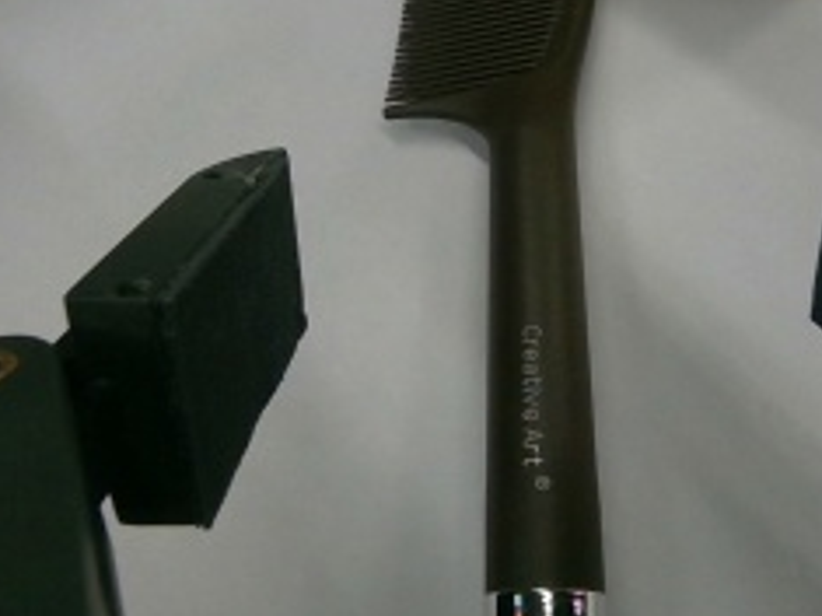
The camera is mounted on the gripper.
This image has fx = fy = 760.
Which side border of the image, left or right, has less space between it and the long handle? -> Right
Which vertical rule-of-thirds line is the long handle farther from: right or left? -> Left
